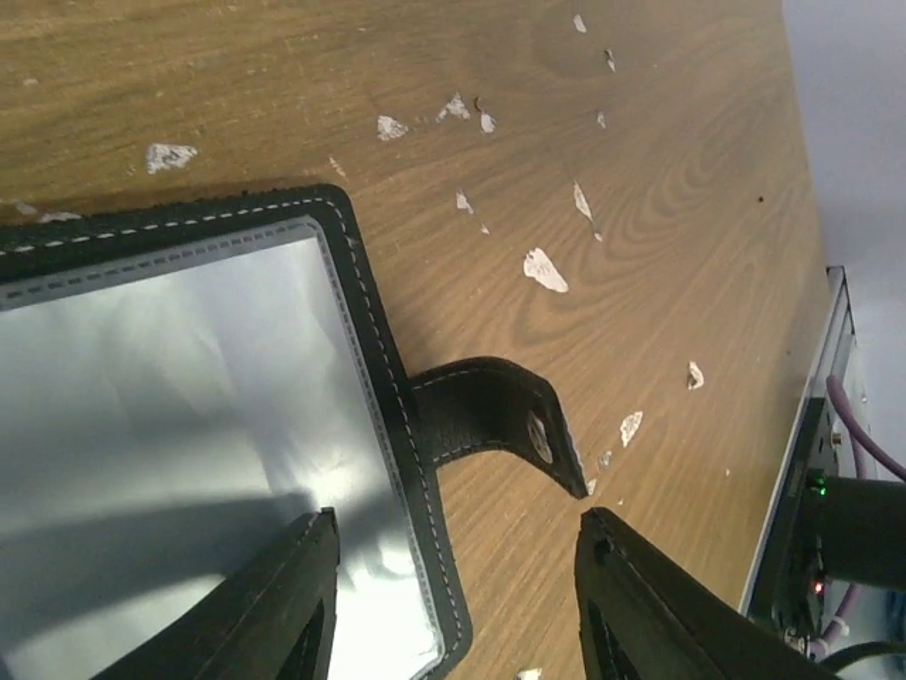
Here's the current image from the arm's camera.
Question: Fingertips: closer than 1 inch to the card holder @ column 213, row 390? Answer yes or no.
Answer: No

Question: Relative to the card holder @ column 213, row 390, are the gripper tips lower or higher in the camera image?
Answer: Lower

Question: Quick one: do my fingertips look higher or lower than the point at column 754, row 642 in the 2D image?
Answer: Higher

